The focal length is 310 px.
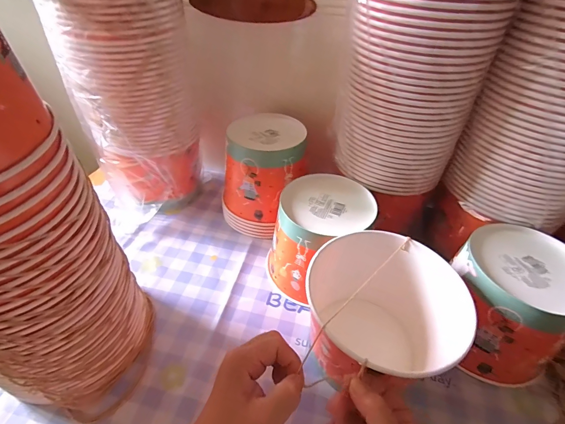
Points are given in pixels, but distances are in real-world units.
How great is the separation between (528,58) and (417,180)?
0.173 metres

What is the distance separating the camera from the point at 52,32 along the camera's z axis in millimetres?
381

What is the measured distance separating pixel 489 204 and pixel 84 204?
1.501ft

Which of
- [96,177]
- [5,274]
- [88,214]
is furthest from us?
[96,177]

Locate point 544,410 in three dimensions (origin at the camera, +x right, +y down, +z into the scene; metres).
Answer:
(0.308, 0.234, 0.368)

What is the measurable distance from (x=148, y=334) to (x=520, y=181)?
50.0 cm

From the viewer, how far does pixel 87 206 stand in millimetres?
282

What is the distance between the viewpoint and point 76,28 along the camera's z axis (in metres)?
0.354

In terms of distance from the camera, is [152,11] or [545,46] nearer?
[545,46]

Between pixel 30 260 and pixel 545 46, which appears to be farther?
pixel 545 46

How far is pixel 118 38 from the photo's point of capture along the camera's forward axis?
0.383 metres

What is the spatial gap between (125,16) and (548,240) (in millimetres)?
578

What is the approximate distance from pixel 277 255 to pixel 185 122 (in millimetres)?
255

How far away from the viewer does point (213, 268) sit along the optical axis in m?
0.501

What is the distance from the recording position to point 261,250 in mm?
534

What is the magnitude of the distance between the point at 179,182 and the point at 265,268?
215 mm

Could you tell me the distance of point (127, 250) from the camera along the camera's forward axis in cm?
52.3

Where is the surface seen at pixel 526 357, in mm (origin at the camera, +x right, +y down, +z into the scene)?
(273, 163, 349)

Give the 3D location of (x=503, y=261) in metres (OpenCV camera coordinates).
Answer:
(0.260, 0.058, 0.366)

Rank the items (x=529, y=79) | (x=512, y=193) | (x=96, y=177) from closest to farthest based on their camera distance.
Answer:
(x=529, y=79), (x=512, y=193), (x=96, y=177)

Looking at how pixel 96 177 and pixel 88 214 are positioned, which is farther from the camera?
pixel 96 177

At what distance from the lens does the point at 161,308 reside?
442 mm

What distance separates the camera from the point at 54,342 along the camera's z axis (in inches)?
11.46
